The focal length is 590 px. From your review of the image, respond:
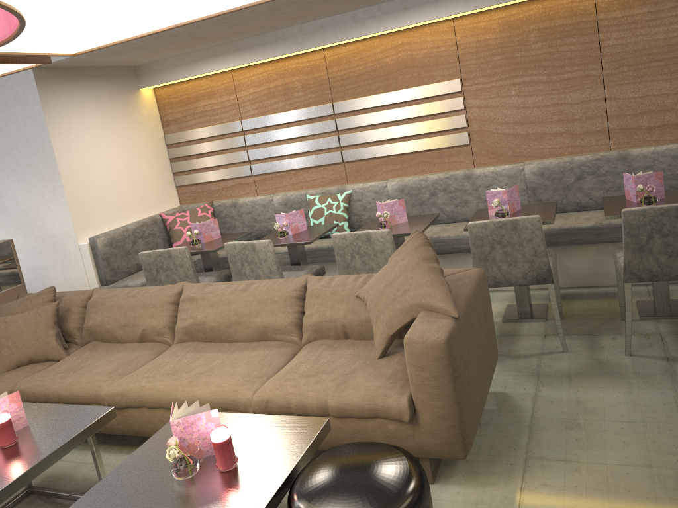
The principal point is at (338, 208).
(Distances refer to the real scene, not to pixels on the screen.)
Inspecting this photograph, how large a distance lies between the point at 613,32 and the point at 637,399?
8.34 feet

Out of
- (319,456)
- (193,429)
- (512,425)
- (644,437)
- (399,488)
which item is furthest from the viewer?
(512,425)

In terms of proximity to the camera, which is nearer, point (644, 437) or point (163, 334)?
point (644, 437)

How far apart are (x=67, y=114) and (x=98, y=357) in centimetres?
223

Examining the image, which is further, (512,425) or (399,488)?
(512,425)

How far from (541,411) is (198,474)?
5.05 feet

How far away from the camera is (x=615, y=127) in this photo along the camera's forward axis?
4108 mm

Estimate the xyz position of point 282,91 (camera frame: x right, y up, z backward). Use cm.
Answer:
(-49, 100, -502)

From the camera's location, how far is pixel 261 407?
7.94 feet

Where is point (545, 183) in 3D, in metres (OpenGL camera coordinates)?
(1.48, 0.18, -4.20)

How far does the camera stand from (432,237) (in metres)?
4.21

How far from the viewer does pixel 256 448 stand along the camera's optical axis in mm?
1978

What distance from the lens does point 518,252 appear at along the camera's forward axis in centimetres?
308

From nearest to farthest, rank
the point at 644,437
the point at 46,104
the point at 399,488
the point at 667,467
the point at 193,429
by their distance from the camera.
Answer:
the point at 399,488, the point at 193,429, the point at 667,467, the point at 644,437, the point at 46,104

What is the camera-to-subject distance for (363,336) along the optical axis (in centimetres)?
272

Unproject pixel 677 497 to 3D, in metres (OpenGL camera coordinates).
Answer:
(1.14, -0.98, -1.97)

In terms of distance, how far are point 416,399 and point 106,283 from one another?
3.19m

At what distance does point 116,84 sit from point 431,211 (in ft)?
9.58

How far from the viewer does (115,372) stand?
2928 mm

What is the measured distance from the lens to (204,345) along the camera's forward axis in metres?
3.06

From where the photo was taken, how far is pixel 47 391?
2.95 metres

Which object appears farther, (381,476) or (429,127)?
(429,127)

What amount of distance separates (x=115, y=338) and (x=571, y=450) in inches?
95.2
